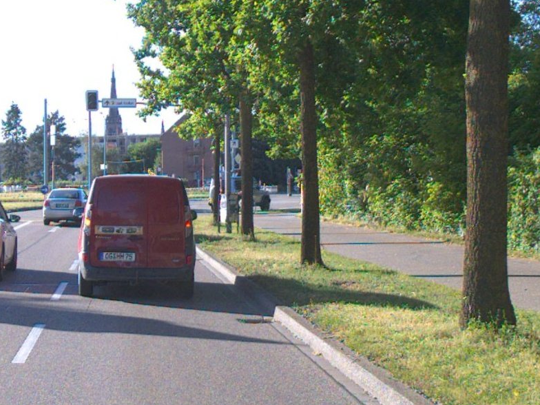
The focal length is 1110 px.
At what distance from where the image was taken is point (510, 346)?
10.2m

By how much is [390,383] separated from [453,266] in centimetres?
1242

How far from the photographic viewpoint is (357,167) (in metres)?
40.4

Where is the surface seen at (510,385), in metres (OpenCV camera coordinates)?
(1.71, 1.25, 8.22)

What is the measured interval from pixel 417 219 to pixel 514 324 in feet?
66.0

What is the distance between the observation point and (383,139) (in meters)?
33.6

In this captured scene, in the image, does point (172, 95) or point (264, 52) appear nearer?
point (264, 52)

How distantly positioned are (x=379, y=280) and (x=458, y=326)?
7696mm

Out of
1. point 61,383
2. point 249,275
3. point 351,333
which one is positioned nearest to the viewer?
point 61,383

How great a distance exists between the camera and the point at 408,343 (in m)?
10.5

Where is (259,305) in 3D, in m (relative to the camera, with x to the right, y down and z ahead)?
(-0.16, 1.39, 15.85)

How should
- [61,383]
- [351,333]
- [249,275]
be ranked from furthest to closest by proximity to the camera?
[249,275], [351,333], [61,383]

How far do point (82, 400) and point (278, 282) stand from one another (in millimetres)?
9366

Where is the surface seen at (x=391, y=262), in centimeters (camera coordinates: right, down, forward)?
(244, 115, 2291)

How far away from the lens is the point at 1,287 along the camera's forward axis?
57.9ft

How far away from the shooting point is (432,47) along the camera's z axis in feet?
58.4

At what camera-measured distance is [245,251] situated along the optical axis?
26.5 m

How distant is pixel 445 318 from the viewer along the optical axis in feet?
41.1

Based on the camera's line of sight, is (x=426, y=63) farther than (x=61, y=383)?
Yes

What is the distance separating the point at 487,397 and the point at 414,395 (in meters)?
0.57

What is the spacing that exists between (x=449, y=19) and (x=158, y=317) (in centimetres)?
746

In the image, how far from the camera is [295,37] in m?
17.8

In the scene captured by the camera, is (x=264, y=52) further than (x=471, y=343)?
Yes
